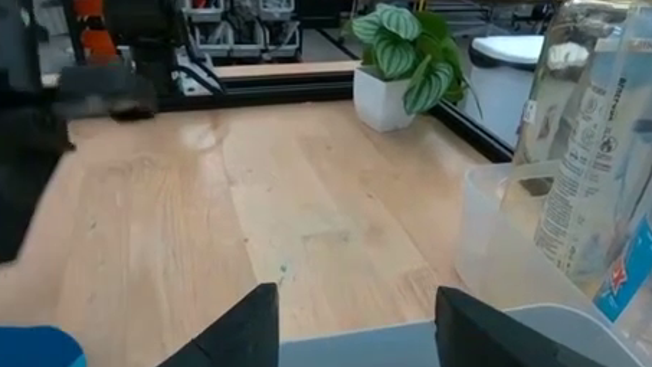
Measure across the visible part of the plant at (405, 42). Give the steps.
Real size ≈ 12.1 cm
Endpoints: (392, 6), (430, 107)
Size in the image = sqrt((430 - 392)^2 + (107 - 6)^2) = 108 px
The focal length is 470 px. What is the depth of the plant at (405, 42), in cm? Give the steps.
Distance = focal length * real size / size in the image = 470 * 12.1 / 108 = 52.7 cm
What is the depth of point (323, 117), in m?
0.630
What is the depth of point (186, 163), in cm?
51.1
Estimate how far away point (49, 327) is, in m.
0.298
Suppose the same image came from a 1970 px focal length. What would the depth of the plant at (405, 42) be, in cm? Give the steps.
Distance = focal length * real size / size in the image = 1970 * 12.1 / 108 = 220.7 cm
